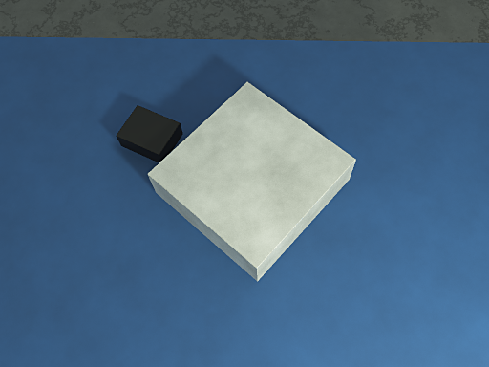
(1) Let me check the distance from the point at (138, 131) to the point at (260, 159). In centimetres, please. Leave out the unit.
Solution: 18
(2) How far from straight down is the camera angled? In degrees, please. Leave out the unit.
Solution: 26
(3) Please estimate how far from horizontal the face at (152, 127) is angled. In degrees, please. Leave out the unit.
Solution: 0
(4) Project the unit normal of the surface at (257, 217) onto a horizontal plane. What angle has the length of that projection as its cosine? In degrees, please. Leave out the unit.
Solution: 90
